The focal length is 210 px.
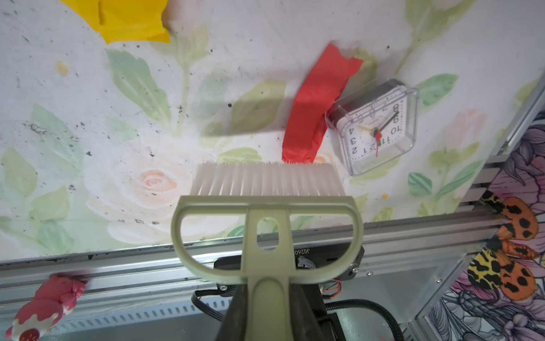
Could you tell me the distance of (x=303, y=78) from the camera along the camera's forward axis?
16.4 cm

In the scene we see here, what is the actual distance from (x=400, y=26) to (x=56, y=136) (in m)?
0.27

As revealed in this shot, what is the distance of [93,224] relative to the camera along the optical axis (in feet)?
0.67

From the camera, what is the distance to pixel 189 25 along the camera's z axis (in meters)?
0.14

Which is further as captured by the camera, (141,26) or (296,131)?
(296,131)

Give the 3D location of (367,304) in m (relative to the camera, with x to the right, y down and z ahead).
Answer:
(0.098, 0.130, 0.216)

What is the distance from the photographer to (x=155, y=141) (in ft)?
0.56

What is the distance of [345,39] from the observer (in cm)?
15.4

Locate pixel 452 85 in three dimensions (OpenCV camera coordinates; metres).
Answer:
(0.154, -0.068, 0.186)

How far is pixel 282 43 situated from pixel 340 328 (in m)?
0.20

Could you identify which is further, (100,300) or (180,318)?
(180,318)

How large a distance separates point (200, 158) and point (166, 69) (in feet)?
0.23

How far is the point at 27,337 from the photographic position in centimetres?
18.7

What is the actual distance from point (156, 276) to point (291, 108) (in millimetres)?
250

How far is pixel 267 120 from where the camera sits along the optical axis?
0.18 m

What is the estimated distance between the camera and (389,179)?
0.760 ft

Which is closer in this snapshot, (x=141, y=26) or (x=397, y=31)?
(x=141, y=26)

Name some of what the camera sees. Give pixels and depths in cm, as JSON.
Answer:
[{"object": "matching brush", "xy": [266, 178], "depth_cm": 14.5}]
